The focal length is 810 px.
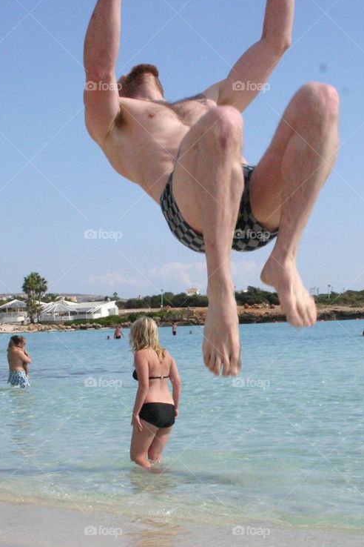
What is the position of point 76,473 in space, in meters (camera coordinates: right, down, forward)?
(-1.45, 2.75, 11.03)

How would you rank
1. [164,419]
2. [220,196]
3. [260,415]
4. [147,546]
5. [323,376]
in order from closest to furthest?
[220,196]
[147,546]
[164,419]
[260,415]
[323,376]

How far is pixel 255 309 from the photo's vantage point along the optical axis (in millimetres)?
4457

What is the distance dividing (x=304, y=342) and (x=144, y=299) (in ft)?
157

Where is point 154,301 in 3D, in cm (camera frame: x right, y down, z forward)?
(-19, 19, 544)

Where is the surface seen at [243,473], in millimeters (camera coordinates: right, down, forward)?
(832, 2684, 10757)

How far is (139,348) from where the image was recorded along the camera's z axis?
9899 mm

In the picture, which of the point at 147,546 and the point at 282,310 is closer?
the point at 282,310

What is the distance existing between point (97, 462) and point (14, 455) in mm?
1731

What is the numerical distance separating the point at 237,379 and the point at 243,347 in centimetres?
3061

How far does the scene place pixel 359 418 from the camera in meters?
15.9

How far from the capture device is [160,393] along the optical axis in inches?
405

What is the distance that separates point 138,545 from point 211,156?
17.5 ft

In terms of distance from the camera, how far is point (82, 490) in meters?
9.92

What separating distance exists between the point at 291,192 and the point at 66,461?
391 inches

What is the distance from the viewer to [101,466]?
11.5m

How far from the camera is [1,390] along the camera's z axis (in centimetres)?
2485

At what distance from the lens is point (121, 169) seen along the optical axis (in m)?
3.62

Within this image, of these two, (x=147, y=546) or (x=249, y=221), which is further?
(x=147, y=546)

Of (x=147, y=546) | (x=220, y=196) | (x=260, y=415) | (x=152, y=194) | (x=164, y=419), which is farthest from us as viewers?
(x=260, y=415)

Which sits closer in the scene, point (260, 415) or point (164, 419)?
point (164, 419)

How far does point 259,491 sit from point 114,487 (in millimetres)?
1838

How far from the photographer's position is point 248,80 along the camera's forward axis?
11.4ft
